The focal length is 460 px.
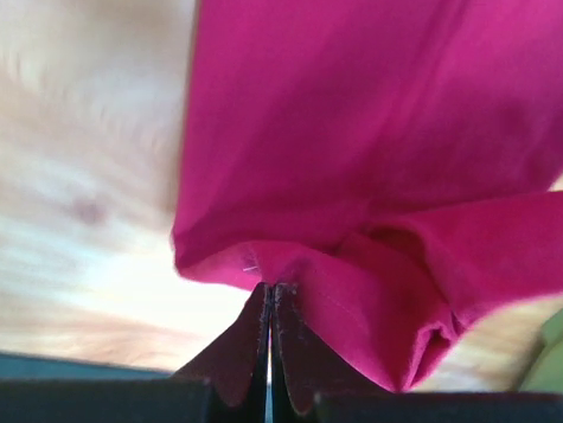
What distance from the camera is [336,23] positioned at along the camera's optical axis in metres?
0.164

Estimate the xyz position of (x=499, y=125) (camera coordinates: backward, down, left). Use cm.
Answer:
(-22.6, -4.2, -10.5)

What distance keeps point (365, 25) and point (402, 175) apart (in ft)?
0.261

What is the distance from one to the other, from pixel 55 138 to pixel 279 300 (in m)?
0.106

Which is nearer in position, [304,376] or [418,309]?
[304,376]

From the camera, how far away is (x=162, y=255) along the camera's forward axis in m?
0.229

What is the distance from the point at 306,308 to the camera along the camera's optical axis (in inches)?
5.66

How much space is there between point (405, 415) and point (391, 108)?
0.181 meters

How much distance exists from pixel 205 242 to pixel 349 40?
10.4 centimetres

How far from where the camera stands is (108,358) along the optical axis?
280mm

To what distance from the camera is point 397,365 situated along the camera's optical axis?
0.491 ft

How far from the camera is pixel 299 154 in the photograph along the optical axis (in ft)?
0.652

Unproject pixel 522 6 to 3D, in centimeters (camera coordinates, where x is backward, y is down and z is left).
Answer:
(-18.5, -8.0, -9.4)

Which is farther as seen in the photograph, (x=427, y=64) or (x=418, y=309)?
(x=427, y=64)

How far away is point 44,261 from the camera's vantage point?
20.9 centimetres

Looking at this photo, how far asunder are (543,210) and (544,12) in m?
0.083

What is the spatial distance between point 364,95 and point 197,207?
8.5cm

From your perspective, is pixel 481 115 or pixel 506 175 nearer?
pixel 481 115

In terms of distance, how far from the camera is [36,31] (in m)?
0.142

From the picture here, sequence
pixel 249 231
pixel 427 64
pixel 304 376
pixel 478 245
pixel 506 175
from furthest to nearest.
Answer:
pixel 506 175 → pixel 249 231 → pixel 427 64 → pixel 478 245 → pixel 304 376

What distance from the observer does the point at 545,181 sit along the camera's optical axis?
26.4 cm

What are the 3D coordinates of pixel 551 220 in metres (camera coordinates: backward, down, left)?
(-0.168, 0.004, -0.098)

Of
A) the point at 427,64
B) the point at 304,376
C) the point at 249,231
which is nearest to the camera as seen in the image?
the point at 304,376
